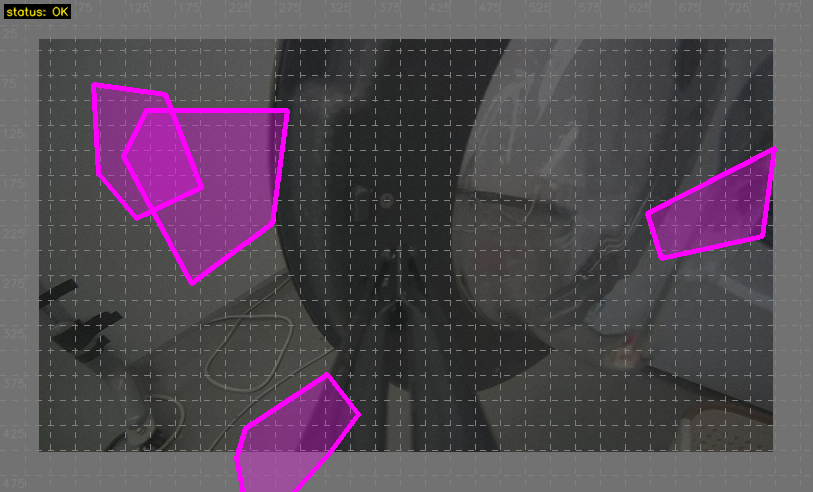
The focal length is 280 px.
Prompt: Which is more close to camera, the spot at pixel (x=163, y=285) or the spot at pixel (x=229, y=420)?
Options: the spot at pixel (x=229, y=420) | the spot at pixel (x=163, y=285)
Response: the spot at pixel (x=229, y=420)

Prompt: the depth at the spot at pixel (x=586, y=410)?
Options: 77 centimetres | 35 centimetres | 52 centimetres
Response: 52 centimetres

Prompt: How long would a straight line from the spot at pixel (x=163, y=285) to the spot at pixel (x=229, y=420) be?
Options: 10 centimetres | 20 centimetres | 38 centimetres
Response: 38 centimetres

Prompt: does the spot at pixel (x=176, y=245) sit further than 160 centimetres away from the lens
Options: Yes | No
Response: No

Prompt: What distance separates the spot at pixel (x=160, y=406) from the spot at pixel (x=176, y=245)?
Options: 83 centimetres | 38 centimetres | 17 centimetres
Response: 38 centimetres

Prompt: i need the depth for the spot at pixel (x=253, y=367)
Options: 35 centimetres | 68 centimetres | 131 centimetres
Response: 68 centimetres

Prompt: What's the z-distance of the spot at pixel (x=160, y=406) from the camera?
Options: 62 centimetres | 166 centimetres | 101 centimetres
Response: 62 centimetres

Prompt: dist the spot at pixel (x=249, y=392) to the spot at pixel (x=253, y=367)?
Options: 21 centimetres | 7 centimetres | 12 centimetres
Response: 7 centimetres

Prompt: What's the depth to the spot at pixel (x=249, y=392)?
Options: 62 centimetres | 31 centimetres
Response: 62 centimetres

